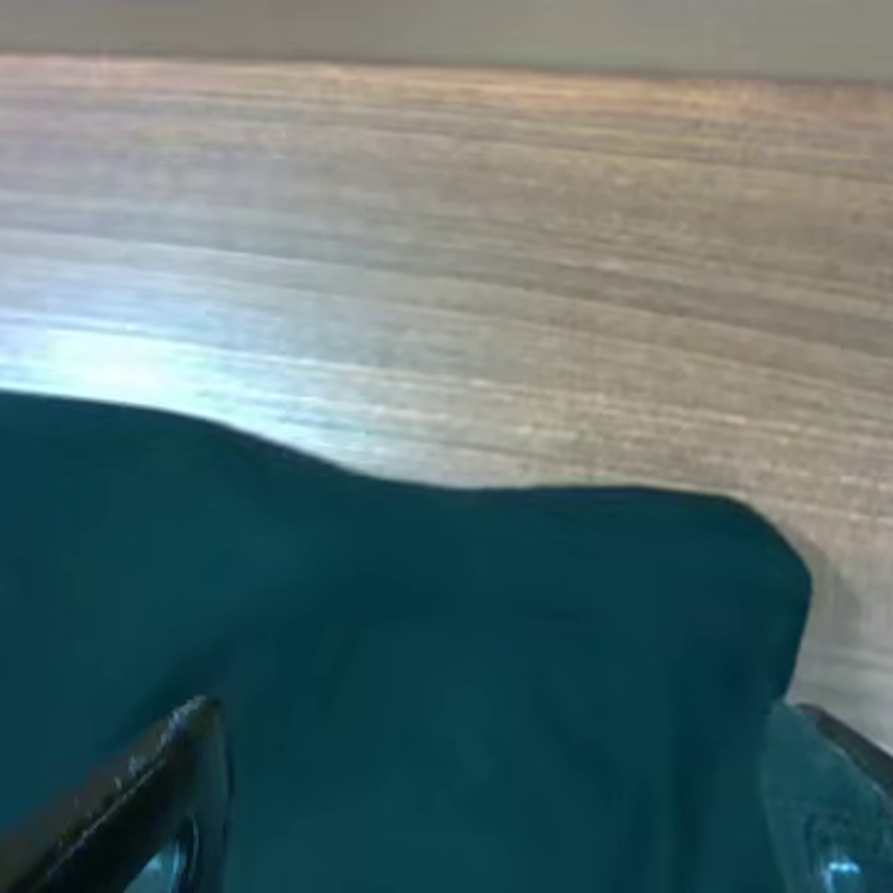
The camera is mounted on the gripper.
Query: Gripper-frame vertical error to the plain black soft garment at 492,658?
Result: down: 10.4 centimetres
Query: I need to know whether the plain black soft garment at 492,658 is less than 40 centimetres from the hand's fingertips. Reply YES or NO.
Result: YES
